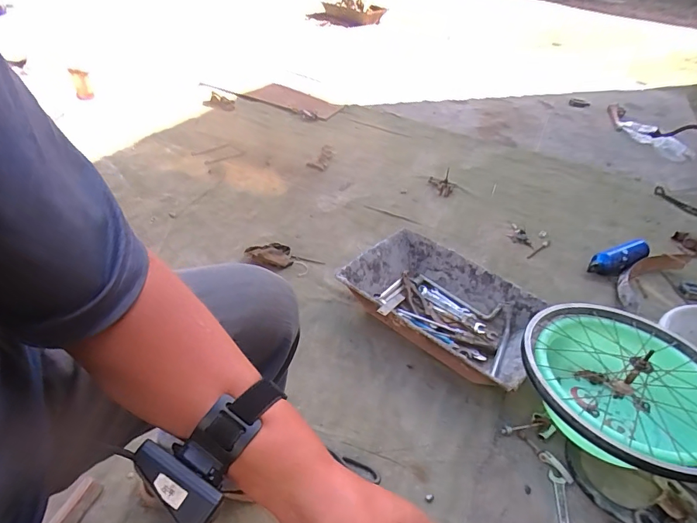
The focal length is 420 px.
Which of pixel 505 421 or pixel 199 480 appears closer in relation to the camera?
pixel 199 480

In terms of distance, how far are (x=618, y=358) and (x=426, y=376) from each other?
1.237 feet

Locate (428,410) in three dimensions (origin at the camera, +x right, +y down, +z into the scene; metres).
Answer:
(0.172, 0.321, 0.893)

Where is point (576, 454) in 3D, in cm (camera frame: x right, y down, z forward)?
(45.5, 38.6, 83.5)

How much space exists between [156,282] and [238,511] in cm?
57.5

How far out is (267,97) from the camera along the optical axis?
2212 millimetres

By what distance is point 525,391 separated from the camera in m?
0.933

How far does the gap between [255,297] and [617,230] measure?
1438 mm

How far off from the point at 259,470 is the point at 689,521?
0.866 meters

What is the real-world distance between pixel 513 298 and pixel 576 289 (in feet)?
1.001

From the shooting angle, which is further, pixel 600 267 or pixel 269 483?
pixel 600 267

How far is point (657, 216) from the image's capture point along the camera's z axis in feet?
4.877

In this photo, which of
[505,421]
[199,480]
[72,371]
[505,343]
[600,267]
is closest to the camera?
[199,480]

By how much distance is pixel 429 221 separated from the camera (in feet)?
4.709

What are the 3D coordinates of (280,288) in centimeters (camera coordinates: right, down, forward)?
(-7.5, 3.0, 47.0)

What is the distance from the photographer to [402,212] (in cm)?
148.5

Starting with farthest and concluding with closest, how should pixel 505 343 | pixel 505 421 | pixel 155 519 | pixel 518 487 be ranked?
pixel 505 343
pixel 505 421
pixel 518 487
pixel 155 519

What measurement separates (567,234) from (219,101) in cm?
165.1

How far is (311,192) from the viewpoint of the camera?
5.053 feet

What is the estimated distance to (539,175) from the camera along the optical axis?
1702 millimetres

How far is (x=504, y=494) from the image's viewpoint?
0.766 meters

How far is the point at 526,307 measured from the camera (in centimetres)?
105.7

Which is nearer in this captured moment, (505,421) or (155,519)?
(155,519)
